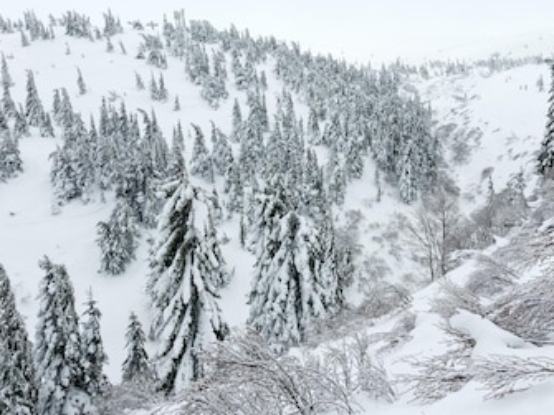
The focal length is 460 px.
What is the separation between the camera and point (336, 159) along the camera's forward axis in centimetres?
7581

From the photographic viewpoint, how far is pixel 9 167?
226 feet

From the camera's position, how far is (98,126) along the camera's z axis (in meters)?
86.2

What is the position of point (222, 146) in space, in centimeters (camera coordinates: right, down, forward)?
(-780, -920, 7305)

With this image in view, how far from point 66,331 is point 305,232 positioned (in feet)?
45.0

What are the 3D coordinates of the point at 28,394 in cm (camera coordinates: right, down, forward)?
(-1126, 870, 2254)

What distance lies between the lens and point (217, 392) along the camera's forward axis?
5522mm

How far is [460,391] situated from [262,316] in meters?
19.0

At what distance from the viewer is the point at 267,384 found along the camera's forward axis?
5670mm

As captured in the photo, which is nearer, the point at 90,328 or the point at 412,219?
the point at 90,328

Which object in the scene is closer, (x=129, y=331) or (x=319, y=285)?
(x=319, y=285)

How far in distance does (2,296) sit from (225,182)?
48.6 metres

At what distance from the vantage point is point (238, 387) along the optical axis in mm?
5683

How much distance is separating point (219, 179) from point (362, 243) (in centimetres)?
2556

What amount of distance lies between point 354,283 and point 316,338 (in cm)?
3804

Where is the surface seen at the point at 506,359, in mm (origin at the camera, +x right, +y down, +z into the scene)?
(2376, 1566, 4362)

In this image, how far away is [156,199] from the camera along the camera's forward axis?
61.7m

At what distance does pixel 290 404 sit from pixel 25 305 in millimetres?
49312

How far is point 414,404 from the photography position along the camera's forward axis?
16.7 feet

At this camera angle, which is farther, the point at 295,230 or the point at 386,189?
the point at 386,189

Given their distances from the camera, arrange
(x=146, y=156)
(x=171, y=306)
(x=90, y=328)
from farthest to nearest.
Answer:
1. (x=146, y=156)
2. (x=90, y=328)
3. (x=171, y=306)

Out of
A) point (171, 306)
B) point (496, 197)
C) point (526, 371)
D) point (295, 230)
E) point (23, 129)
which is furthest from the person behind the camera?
point (23, 129)

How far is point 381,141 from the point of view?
77926mm
